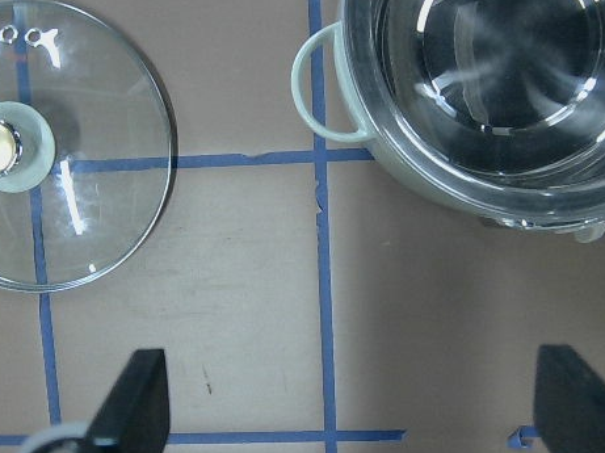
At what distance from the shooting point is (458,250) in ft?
1.584

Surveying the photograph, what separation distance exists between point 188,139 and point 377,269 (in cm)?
18.1

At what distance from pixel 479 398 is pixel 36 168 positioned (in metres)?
0.387

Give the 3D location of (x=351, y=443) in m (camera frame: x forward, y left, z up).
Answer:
(0.508, -0.040, -0.178)

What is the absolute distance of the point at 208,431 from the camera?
51.3 cm

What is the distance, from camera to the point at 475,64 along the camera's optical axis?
429 mm

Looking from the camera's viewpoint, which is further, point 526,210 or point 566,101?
point 566,101

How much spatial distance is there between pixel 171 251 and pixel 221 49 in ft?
0.540

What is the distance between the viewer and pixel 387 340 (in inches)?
19.50

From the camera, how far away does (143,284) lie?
1.641ft

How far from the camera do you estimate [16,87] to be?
0.482m

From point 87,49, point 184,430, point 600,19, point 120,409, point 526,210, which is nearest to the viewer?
point 120,409

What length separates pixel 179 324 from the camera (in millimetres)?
503

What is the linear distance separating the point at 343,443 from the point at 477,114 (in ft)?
0.928

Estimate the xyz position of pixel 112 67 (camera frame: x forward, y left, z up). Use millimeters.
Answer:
(478, 148, 124)

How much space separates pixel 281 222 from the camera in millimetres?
488

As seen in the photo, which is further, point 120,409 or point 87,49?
point 87,49

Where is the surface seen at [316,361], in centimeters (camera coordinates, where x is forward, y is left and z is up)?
(50.1, -1.2, -11.0)

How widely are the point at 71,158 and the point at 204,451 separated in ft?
0.863

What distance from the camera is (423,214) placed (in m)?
0.481

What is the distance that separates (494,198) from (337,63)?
0.118 meters

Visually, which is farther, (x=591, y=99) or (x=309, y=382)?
(x=309, y=382)

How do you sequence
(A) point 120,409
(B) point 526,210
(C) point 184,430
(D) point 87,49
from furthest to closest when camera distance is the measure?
(C) point 184,430, (D) point 87,49, (B) point 526,210, (A) point 120,409
